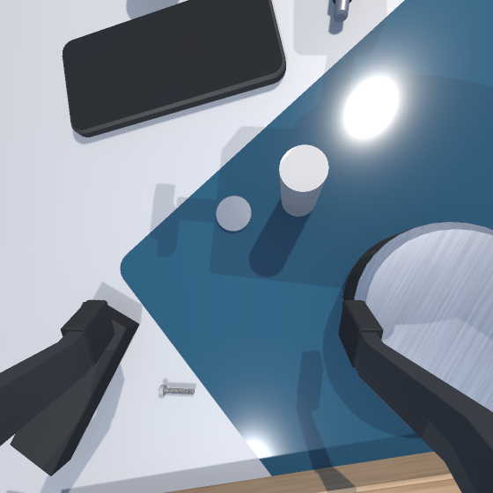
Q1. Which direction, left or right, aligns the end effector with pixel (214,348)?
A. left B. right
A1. A.

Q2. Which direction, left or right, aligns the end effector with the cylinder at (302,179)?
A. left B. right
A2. B.

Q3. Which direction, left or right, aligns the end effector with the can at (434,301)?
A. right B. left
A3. A.

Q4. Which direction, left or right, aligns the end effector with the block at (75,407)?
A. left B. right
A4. A.

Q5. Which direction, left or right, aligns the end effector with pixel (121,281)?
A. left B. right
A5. A.

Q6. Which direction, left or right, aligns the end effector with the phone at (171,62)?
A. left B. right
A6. A.

